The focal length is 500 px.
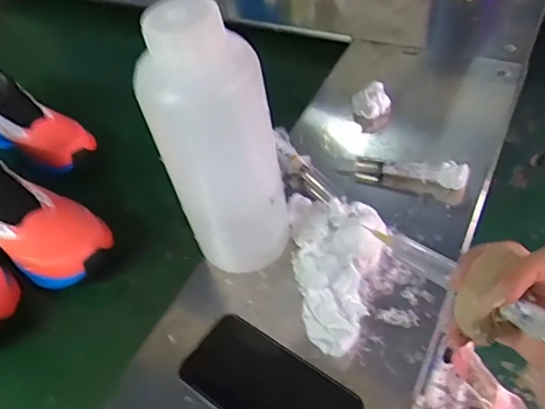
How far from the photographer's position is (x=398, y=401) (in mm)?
393

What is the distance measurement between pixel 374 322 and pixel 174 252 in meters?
0.237

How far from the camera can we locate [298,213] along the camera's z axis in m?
0.498

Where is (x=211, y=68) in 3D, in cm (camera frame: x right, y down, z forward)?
(-4.1, -9.2, 34.1)

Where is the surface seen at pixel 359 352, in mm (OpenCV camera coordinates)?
(75, 127, 425)

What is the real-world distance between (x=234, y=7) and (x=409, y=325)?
83.6 cm

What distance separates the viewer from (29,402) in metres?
0.468

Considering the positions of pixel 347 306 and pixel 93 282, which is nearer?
pixel 347 306

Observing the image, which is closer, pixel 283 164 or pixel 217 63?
pixel 217 63

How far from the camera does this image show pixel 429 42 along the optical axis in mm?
969

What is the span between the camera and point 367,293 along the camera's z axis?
457mm

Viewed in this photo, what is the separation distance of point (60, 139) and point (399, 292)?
0.468 m

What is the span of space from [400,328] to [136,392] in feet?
0.783

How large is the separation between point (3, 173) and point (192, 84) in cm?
32.5

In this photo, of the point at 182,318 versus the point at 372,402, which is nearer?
the point at 372,402

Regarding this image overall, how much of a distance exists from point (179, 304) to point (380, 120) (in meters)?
0.331

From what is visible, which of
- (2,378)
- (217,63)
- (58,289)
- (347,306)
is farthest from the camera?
(58,289)

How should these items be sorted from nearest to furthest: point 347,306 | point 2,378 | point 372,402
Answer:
point 372,402 → point 347,306 → point 2,378

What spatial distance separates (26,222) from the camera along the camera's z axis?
1.750ft

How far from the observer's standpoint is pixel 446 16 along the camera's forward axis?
34.18 inches

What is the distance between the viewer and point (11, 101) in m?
0.653

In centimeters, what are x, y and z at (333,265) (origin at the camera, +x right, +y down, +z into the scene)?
(5.1, 5.2, 42.3)

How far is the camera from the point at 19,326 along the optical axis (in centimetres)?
52.3
